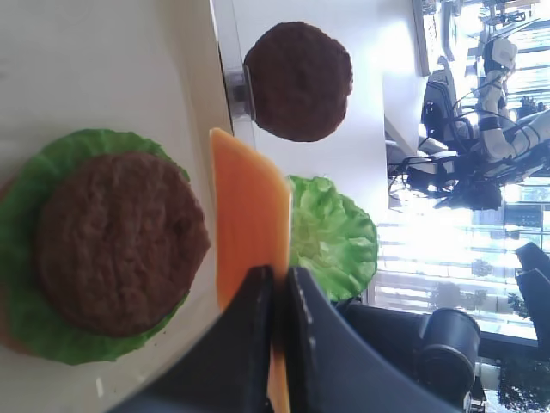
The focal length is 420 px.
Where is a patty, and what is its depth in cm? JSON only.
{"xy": [123, 244], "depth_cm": 19.8}
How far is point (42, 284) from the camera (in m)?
0.180
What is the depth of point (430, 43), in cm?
121.1
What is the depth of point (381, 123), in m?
0.699
